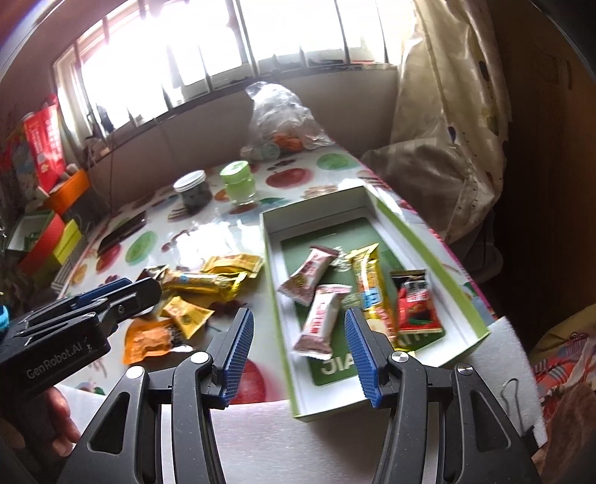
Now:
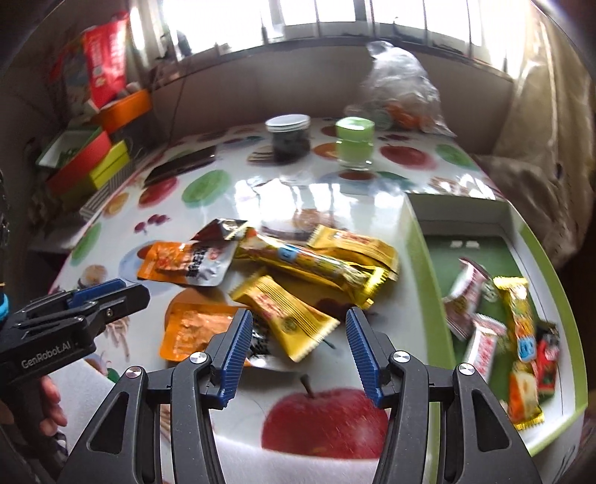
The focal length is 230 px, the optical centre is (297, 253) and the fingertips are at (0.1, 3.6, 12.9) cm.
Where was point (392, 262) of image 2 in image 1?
[255, 266]
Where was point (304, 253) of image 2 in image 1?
[193, 275]
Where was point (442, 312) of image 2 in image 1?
[283, 290]
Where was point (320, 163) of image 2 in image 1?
[218, 207]
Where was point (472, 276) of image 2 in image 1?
[313, 257]
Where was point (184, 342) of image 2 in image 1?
[136, 351]
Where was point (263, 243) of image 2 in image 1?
[172, 276]
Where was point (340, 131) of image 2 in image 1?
[224, 178]
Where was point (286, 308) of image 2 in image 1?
[182, 310]
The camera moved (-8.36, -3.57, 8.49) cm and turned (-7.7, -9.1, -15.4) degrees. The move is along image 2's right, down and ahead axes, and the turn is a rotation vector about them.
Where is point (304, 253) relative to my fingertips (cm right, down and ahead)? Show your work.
Same point in image 1: (193, 275)
Lens distortion: too large to triangulate
Depth by eye ≈ 17.8 cm
Right of the camera = (x - centre x) × depth / focal length = (304 - 297) × 17.8 / 230 = 0.5 cm
Down from the camera = (y - centre y) × depth / focal length = (253 - 253) × 17.8 / 230 = 0.0 cm
Offset = (right, down, depth) - fingertips = (0.5, 0.0, 17.8) - (0.1, 3.6, 12.9) = (0.4, -3.6, 4.9) cm
Between the fingers? no
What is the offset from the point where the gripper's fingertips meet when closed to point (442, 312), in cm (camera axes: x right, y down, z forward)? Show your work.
Same point in image 1: (283, 290)
Lens distortion: too large to triangulate
Depth by eye ≈ 11.6 cm
Right of the camera ≈ 8.9 cm
Down from the camera ≈ 3.6 cm
Offset = (right, down, depth) - fingertips = (8.9, 3.6, 11.6) - (0.1, 3.6, 12.9) = (8.8, 0.0, -1.3) cm
Between the fingers? no
